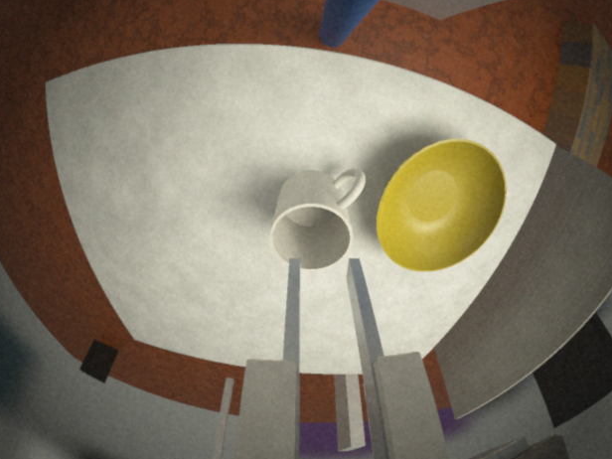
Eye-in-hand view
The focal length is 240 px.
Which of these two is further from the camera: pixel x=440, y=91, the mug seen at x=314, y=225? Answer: The mug seen at x=314, y=225.
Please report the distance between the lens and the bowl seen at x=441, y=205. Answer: Roughly 30.7 cm.
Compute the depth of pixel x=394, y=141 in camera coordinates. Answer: Its depth is about 26.6 cm.
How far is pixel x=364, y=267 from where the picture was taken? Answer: Looks like 37.8 cm.
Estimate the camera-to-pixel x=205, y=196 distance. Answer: Pixel x=205, y=196 sits about 31.1 cm away.
